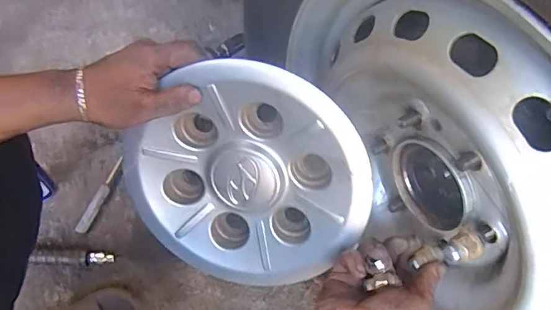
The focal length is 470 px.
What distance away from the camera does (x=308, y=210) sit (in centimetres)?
47.9

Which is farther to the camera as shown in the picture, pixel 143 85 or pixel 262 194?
pixel 262 194

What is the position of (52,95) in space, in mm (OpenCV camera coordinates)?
(-194, -52, 407)

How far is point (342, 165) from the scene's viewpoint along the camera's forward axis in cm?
44.0

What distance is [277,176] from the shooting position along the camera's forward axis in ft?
1.556

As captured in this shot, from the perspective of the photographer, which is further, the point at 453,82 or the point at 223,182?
the point at 223,182

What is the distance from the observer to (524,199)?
0.315 metres

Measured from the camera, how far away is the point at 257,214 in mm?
493

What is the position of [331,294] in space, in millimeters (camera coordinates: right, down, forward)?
(50, 126, 424)

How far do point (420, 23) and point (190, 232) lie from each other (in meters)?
0.322

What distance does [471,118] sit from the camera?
32.9 cm

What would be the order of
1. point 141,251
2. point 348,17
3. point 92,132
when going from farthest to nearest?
point 92,132 > point 141,251 > point 348,17

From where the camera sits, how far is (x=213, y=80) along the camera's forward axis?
0.427 meters

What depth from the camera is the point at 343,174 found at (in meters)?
0.444

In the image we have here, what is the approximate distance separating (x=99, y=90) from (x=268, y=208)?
0.201 metres

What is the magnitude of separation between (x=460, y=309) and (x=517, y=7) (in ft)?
0.952

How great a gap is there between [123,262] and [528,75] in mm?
702

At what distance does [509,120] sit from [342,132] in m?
0.148

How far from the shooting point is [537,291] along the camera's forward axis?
337mm

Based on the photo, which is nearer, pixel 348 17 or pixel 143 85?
pixel 143 85

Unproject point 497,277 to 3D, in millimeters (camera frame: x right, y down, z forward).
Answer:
(187, 103, 393)

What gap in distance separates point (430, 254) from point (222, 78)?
262 millimetres

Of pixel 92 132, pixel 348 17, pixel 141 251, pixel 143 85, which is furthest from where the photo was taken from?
pixel 92 132
